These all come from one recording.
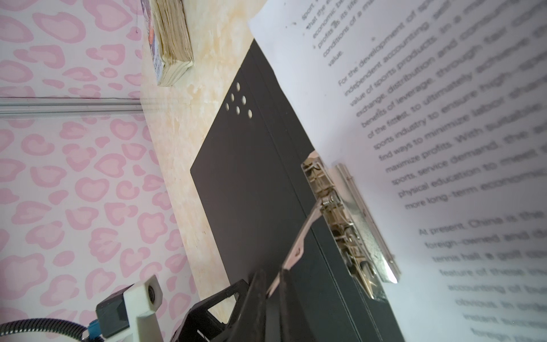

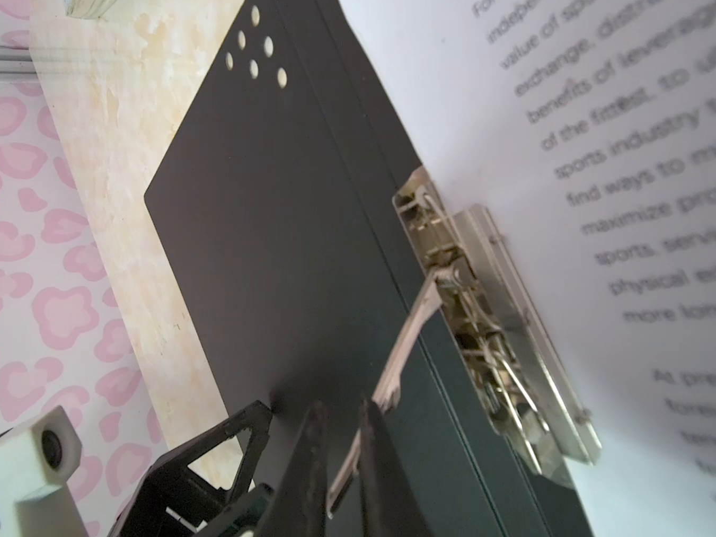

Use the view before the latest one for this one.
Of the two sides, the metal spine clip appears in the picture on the right.
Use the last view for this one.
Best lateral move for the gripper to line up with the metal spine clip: right.
